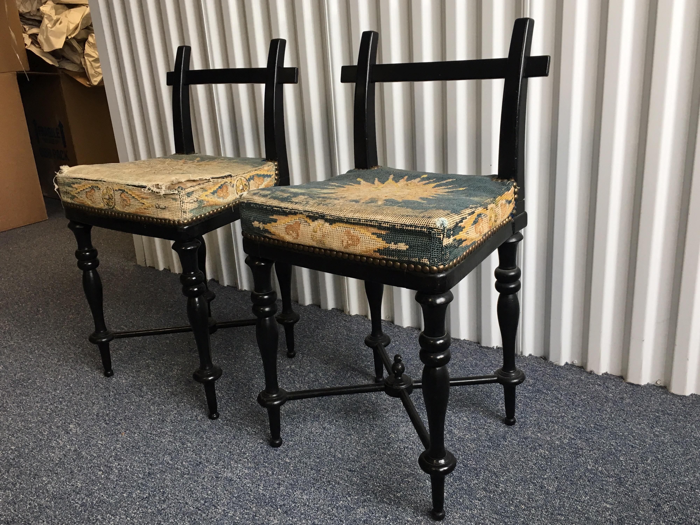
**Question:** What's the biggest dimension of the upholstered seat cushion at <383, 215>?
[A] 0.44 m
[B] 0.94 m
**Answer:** [A] 0.44 m

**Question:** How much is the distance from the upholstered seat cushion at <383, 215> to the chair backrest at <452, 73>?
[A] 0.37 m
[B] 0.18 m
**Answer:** [A] 0.37 m

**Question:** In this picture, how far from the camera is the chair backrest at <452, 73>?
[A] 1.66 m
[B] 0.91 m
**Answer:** [A] 1.66 m

